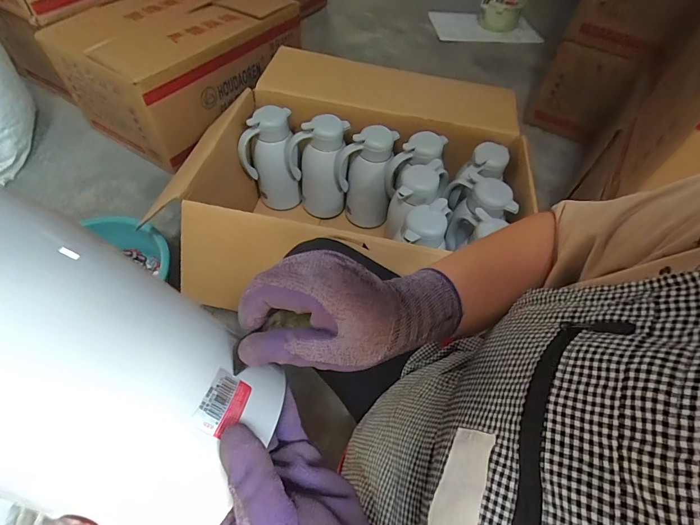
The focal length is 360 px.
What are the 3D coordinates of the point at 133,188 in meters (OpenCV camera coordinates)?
(-0.708, -0.242, 1.188)

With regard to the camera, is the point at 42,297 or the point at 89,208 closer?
the point at 42,297

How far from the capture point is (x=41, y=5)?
3.569ft

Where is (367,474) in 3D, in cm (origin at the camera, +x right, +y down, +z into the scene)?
(1.7, 20.6, 35.3)

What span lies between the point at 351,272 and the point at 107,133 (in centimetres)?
138.9

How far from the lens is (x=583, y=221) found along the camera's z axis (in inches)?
12.19

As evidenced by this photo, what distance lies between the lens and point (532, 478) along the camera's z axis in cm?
18.2

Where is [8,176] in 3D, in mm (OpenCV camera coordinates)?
(-1081, -271, 1146)

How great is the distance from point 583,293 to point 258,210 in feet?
3.296

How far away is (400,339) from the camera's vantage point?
26.5 cm

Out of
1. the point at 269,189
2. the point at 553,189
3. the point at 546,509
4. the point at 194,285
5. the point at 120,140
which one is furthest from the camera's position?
the point at 553,189

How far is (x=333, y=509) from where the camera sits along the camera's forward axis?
0.219 metres

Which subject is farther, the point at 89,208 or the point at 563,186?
the point at 563,186

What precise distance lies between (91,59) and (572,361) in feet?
4.367

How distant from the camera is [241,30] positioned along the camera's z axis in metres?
1.192

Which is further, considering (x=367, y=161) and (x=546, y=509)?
(x=367, y=161)

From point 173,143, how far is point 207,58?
0.311m

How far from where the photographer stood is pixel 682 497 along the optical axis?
13.8cm

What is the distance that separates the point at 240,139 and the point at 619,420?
96.4 centimetres

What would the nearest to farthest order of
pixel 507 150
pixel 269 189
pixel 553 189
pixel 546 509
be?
1. pixel 546 509
2. pixel 507 150
3. pixel 269 189
4. pixel 553 189

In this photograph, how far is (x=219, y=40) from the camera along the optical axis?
117.6 cm

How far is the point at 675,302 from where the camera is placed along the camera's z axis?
0.637ft

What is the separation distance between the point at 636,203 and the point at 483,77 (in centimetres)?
202.5
